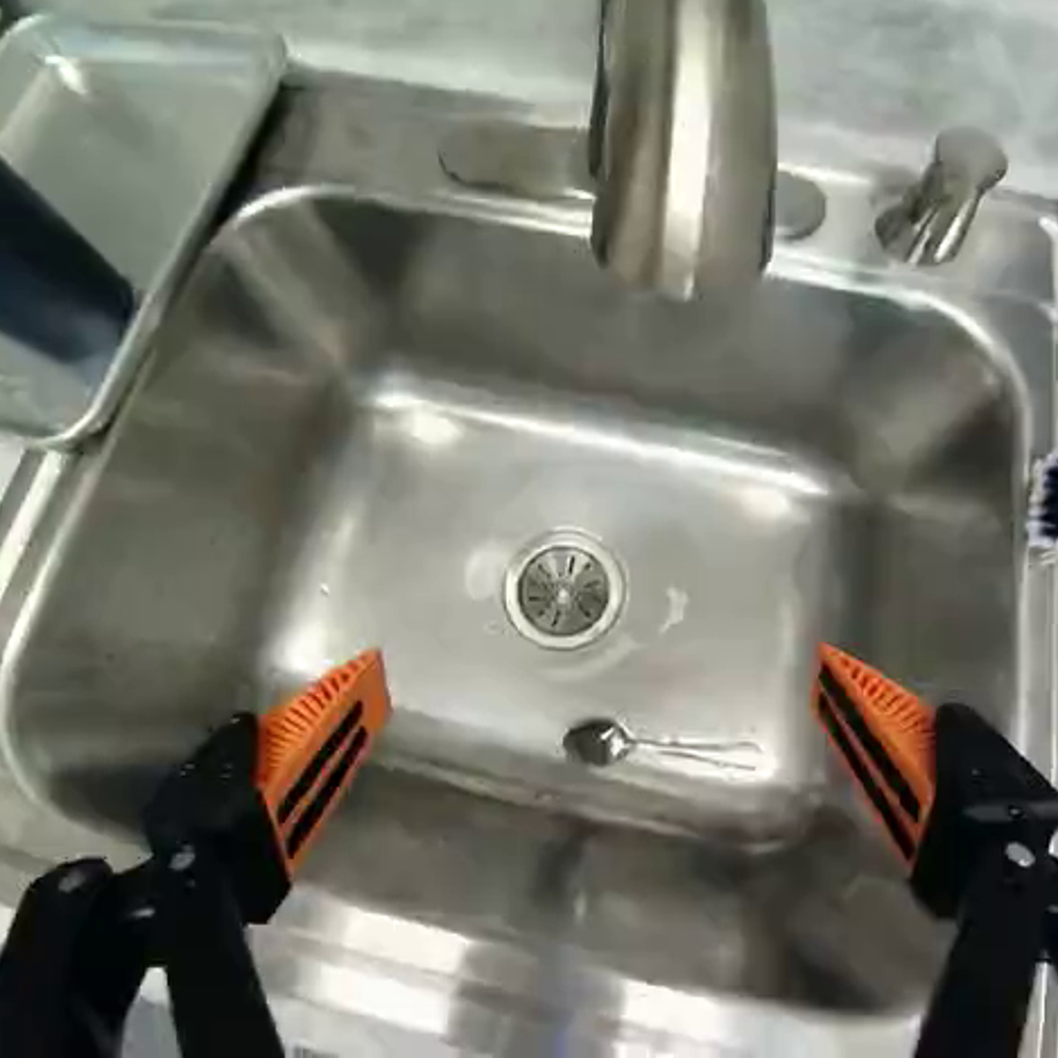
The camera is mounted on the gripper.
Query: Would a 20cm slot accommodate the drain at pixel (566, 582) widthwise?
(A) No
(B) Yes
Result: (B) Yes
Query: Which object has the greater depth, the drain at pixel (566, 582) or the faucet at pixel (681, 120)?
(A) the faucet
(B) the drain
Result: (B) the drain
